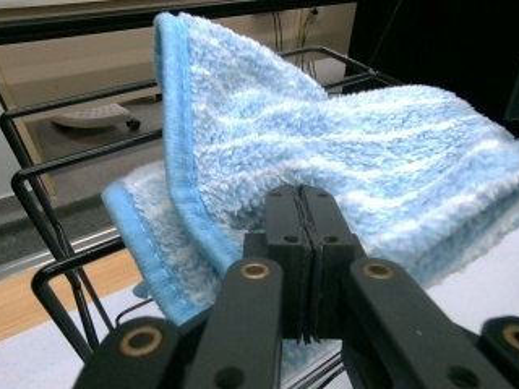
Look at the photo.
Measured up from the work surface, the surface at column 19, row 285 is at 0.0cm.
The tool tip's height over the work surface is 27.1cm.
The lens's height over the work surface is 34.8cm.
